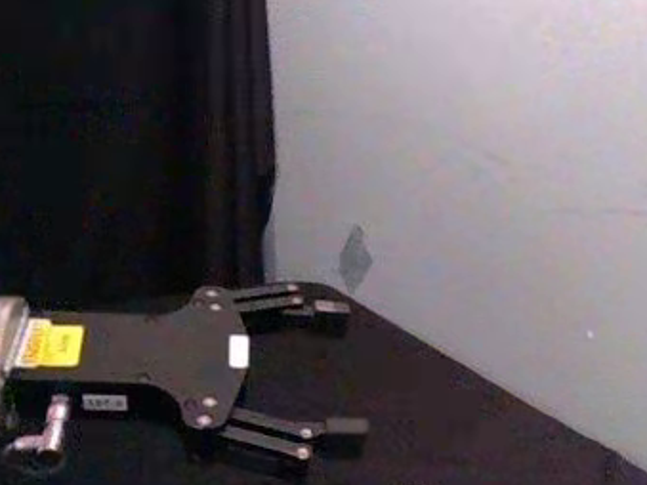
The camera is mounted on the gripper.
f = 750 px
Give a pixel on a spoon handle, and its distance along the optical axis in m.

I can't spot any spoon handle.

How far is the point at (113, 146) from the dark curtain at (63, 52)? Give it in m.

Measured point to point, the point at (113, 146) and the dark curtain at (63, 52) are 0.116 m apart.

From where this photo was taken, how far away is the point at (191, 113)? Give it in m.

In camera coordinates, the point at (191, 113) has a depth of 0.960 m.

